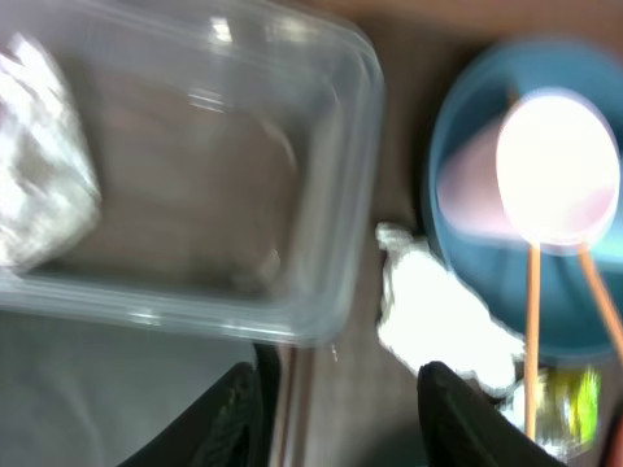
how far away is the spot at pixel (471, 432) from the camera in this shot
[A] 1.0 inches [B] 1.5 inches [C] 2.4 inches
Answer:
C
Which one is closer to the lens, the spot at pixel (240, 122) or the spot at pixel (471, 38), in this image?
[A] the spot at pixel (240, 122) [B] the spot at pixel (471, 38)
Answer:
A
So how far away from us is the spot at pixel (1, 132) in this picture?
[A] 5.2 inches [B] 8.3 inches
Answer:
B
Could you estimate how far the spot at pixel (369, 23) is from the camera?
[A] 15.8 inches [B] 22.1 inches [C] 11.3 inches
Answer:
C
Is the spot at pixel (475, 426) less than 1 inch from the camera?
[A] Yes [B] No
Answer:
B
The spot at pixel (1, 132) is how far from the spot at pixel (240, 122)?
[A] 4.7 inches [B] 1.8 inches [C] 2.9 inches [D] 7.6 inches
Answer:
A
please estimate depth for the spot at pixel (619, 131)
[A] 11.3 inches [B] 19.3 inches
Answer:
A
